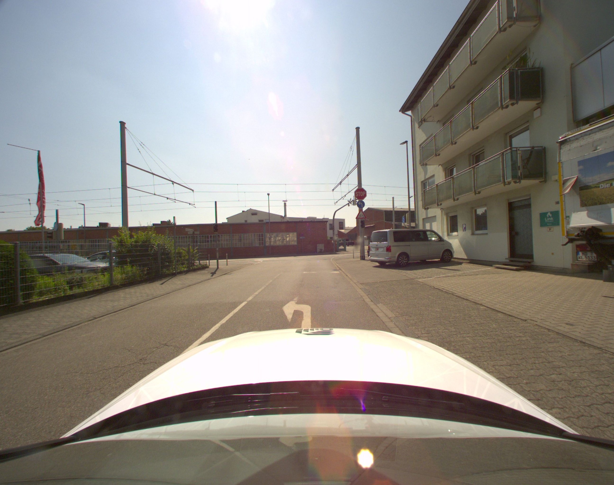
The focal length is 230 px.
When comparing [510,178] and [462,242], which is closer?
[510,178]

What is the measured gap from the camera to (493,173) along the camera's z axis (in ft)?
28.9

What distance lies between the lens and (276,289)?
7.44 metres

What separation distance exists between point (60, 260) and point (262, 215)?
150 feet

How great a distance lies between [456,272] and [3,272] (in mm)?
13524

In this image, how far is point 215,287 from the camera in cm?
852

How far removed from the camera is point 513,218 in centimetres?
960

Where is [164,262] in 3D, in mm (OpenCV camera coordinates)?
(-7221, 1048, 11301)

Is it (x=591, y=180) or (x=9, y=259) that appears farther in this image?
(x=9, y=259)

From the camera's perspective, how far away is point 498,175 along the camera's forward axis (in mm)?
8570

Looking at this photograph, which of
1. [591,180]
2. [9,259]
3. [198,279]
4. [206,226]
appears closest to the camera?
[591,180]

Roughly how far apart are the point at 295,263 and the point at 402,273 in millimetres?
9419

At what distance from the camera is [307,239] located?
3712cm

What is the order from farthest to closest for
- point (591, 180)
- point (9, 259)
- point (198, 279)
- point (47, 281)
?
point (198, 279), point (47, 281), point (9, 259), point (591, 180)

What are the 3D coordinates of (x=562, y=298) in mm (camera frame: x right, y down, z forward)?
(5241, 1189, 4793)

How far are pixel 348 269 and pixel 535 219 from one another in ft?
25.7

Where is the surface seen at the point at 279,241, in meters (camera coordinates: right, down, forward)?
(-4.95, 0.11, 36.28)

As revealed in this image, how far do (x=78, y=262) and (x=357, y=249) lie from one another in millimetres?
38307

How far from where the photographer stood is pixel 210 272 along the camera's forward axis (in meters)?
12.8

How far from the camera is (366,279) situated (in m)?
8.77

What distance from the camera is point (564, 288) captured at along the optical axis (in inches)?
220

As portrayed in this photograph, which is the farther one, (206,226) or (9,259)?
(206,226)

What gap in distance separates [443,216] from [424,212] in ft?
8.35
